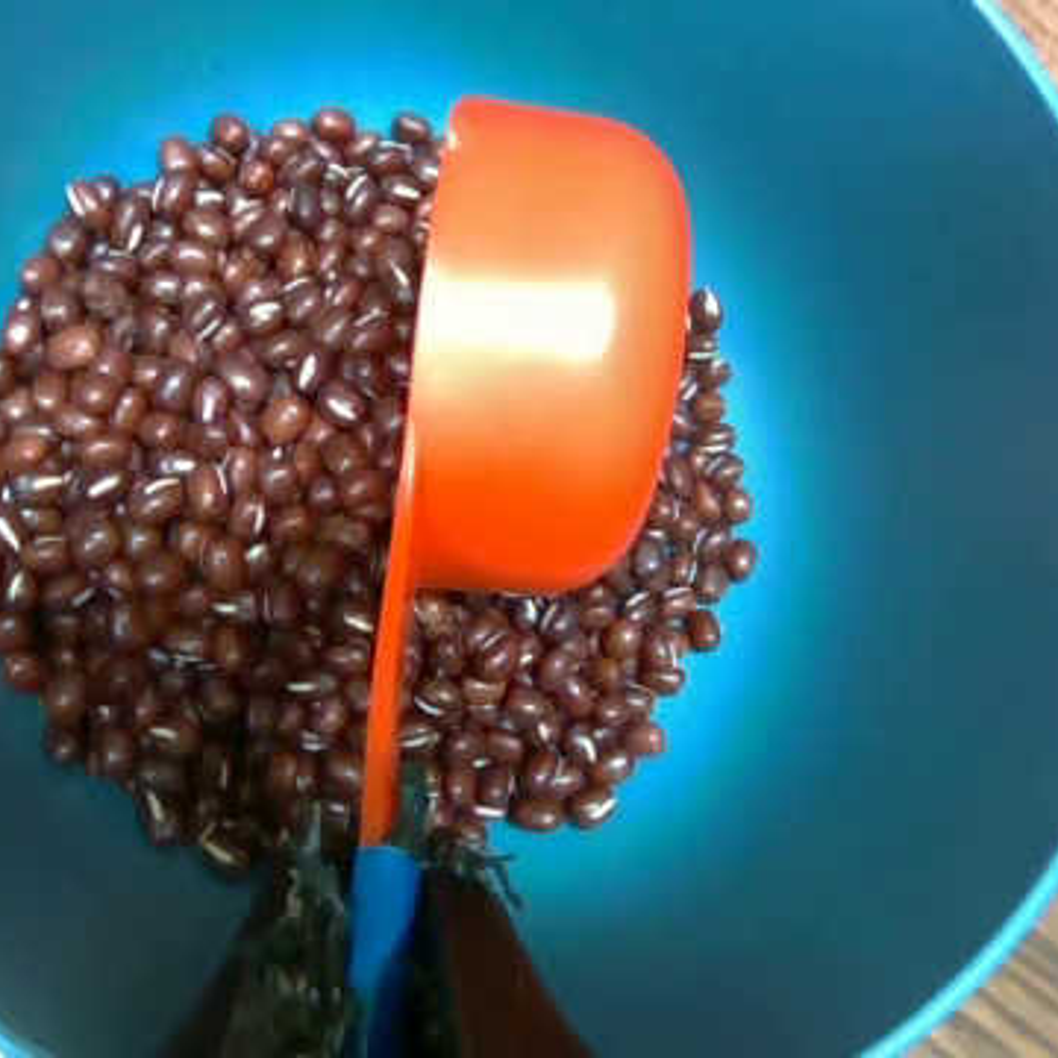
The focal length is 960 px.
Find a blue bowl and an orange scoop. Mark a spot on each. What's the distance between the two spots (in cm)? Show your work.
Blue bowl: pixel (821, 871), depth ≈ 12.5 cm
Orange scoop: pixel (553, 283), depth ≈ 9.8 cm
Difference in the image plane ≈ 8.1 cm
Depth difference = 12.5 - 9.8 = 2.7 cm
Distance = sqrt(difference in the image plane^2 + depth difference^2) = sqrt(8.1^2 + 2.7^2) = 8.5 cm
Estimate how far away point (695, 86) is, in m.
0.156
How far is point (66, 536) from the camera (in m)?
0.136
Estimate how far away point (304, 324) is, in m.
0.149
